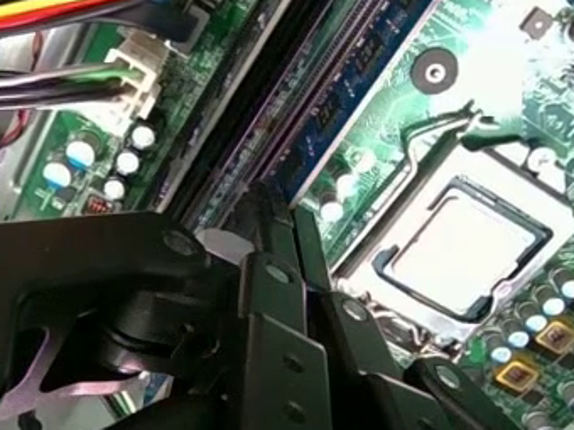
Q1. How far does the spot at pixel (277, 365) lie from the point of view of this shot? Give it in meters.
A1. 0.092 m

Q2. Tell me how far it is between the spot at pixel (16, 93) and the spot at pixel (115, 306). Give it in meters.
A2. 0.053 m

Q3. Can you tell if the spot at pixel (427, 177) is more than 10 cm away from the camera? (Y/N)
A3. Y

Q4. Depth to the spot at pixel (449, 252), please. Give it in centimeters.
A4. 19.8 cm

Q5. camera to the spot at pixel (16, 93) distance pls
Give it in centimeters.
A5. 13.3 cm

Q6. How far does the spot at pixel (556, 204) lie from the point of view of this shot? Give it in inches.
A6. 7.6 in

